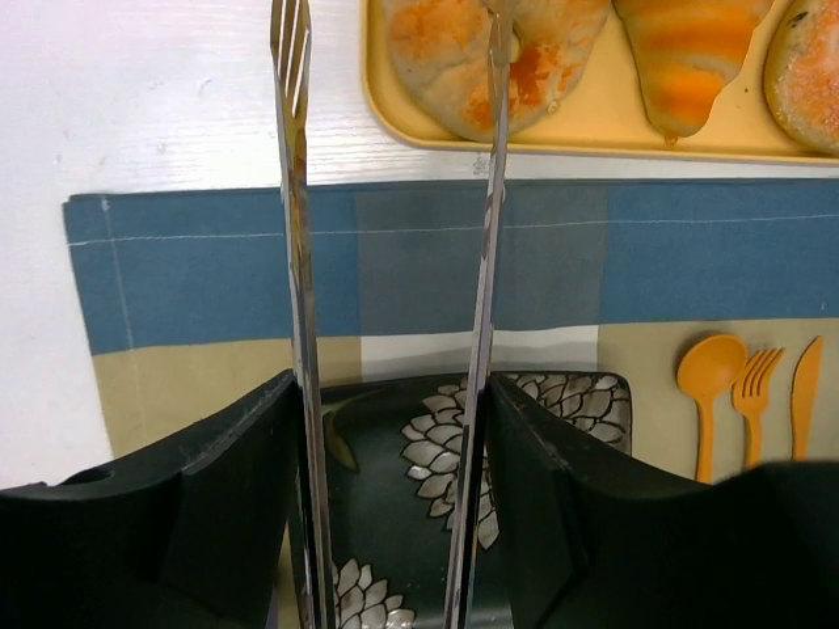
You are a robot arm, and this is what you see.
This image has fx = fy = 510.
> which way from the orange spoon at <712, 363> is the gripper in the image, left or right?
left
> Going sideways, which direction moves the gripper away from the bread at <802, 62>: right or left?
left
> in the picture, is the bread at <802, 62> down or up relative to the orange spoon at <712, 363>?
up
